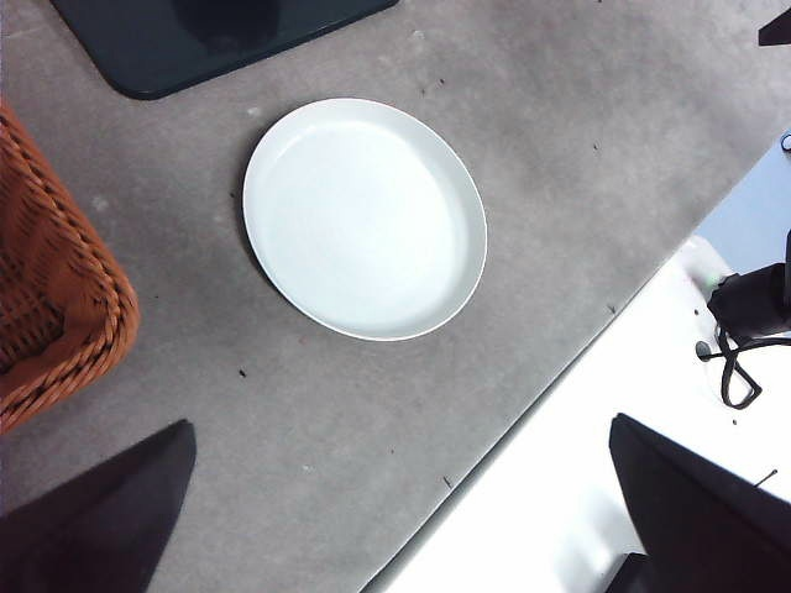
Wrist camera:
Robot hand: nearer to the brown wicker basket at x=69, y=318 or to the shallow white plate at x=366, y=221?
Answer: brown wicker basket
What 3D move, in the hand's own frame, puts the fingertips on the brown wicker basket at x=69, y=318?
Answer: 0.185 m to the left / 0.049 m down / 0.182 m forward
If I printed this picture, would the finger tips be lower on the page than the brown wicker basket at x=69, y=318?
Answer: yes
